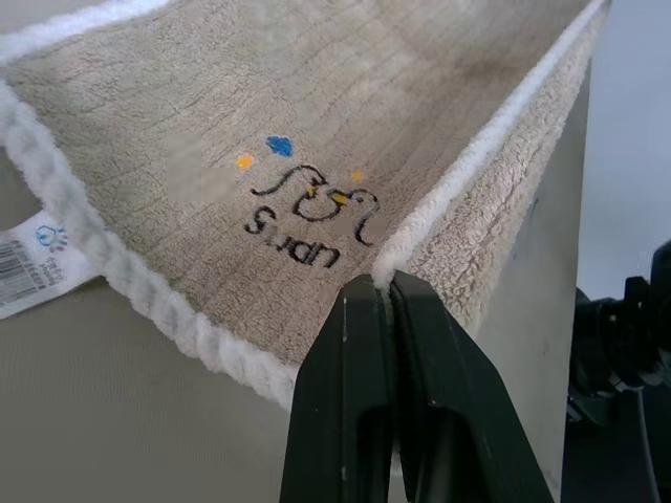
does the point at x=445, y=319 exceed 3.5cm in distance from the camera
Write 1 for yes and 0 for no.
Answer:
1
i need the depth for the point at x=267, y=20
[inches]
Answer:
7.5in.
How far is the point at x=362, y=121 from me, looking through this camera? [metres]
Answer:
0.197m.
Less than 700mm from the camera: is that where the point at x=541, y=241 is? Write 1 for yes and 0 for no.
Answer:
1
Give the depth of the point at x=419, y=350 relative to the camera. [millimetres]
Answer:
66mm.
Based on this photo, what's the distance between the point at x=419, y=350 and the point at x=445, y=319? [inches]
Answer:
0.4in.
